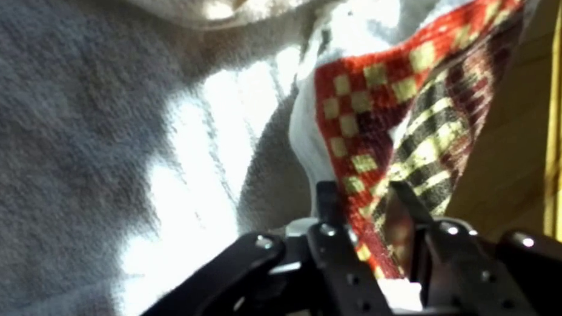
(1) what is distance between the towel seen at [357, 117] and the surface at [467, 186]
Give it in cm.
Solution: ~13.9 cm
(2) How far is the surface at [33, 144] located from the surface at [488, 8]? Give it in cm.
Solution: ~15.8 cm
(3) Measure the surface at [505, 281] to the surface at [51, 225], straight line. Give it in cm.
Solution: ~13.7 cm
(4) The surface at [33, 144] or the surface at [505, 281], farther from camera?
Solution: The surface at [33, 144]
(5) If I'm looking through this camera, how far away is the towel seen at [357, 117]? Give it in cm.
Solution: ~15.1 cm
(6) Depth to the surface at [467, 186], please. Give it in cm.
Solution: ~25.8 cm
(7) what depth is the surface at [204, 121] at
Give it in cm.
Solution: ~16.4 cm
